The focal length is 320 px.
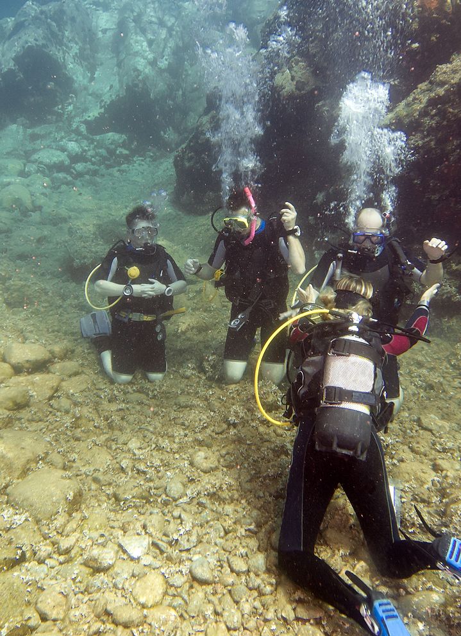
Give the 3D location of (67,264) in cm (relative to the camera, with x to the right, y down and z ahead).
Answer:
(-430, -140, 848)

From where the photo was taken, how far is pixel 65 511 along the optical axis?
263cm

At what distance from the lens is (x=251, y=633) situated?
79.2 inches

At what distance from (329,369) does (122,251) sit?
3626 mm

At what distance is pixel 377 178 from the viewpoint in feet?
20.2

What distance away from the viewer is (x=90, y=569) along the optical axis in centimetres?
229

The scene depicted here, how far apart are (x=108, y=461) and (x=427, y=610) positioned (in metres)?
2.76

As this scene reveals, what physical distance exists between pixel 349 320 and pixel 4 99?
2293 centimetres

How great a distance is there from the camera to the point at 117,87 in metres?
17.1

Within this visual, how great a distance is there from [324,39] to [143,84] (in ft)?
37.6

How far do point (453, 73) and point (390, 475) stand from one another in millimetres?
6004

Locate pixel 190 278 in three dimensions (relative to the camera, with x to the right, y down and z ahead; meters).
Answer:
(-0.96, -0.95, 7.67)

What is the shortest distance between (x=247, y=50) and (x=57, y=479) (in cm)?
1752

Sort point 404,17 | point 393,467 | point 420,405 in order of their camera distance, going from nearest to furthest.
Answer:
1. point 393,467
2. point 420,405
3. point 404,17

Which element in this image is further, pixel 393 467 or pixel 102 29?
pixel 102 29

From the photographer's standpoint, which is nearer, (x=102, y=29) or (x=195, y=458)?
(x=195, y=458)

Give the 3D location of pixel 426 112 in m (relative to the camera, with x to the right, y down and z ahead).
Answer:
(3.26, -3.42, 5.37)

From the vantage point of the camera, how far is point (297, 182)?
309 inches

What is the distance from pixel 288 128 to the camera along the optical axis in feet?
26.1

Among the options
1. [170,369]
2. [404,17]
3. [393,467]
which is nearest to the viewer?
[393,467]

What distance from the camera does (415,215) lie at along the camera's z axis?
5.66 meters

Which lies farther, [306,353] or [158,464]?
[158,464]

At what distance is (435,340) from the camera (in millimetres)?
5664
